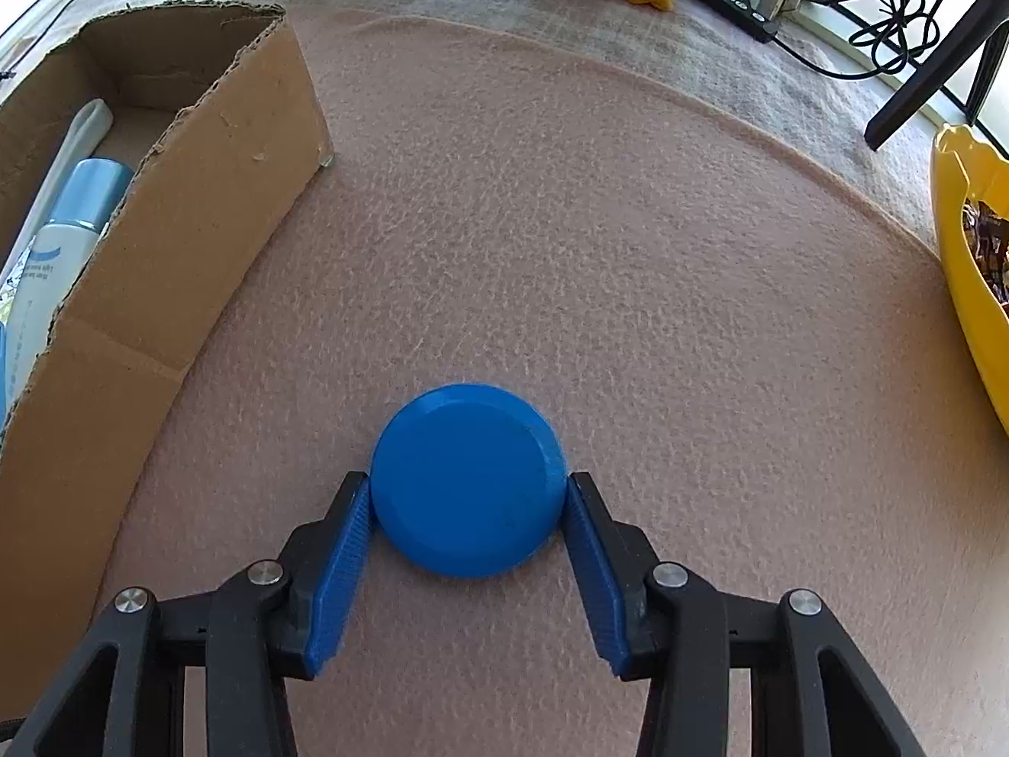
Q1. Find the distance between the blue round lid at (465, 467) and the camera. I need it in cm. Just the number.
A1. 11.3

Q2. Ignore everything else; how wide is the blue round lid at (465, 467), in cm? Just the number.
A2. 4.9

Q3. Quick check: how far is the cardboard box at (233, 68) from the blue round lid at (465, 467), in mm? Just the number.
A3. 119

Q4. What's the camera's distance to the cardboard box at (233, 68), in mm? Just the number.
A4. 92

